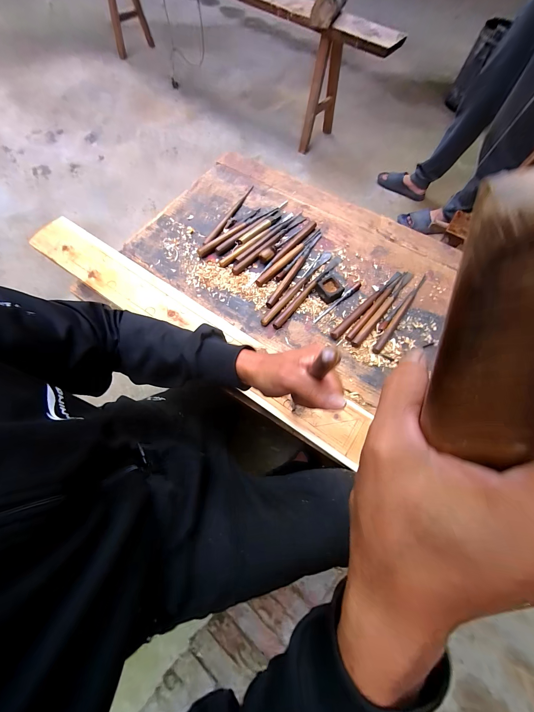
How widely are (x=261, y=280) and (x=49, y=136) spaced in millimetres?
2008

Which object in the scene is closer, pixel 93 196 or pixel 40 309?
pixel 40 309

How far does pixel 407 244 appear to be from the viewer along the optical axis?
2.124 feet

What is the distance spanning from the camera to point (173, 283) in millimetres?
573

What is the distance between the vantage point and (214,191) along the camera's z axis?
704mm

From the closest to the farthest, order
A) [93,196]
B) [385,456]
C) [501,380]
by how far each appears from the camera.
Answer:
[501,380] < [385,456] < [93,196]

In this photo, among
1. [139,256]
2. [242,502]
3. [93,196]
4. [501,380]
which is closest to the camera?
[501,380]

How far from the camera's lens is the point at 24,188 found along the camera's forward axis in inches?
52.87

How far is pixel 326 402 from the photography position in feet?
0.791

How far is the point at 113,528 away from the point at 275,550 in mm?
224

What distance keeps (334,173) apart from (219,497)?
1.849 m

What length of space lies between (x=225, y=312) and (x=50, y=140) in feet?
6.454

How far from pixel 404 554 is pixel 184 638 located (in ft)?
3.096

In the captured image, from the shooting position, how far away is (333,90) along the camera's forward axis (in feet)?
4.928

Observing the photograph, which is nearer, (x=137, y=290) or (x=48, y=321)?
(x=48, y=321)

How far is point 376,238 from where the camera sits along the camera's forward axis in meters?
0.658

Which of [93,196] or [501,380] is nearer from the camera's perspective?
[501,380]

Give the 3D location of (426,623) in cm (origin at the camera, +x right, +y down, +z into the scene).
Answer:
(6.6, 11.0, 10.4)

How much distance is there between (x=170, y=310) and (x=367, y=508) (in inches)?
19.30

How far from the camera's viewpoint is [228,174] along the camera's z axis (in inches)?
28.69

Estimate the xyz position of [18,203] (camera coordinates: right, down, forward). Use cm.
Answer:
(-127.4, -78.1, 129.2)

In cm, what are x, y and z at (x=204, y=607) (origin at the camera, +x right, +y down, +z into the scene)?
(-9.4, 37.7, 37.8)

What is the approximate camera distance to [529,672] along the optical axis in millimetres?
687
